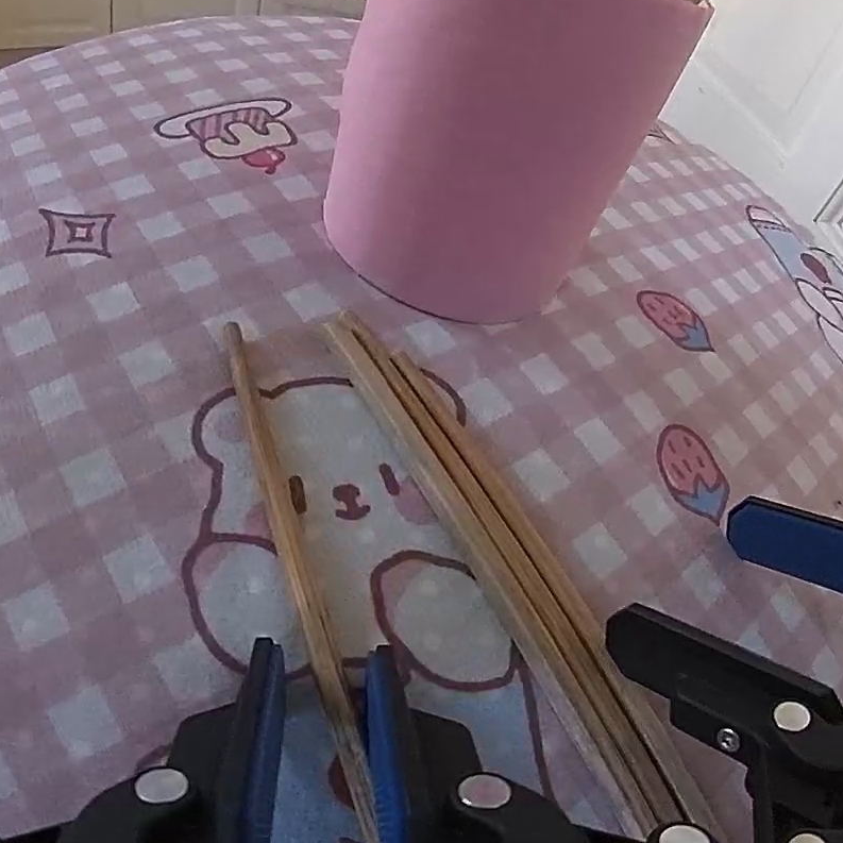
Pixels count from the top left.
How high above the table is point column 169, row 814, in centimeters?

Point column 169, row 814 is 4.2 centimetres above the table.

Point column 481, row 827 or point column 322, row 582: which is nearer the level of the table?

The one that's lower is point column 322, row 582.

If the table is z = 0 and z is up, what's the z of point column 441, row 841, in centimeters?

Point column 441, row 841 is 4.4 centimetres above the table.

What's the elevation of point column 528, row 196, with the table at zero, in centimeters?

Relative to the table, the height of point column 528, row 196 is 4.5 centimetres.

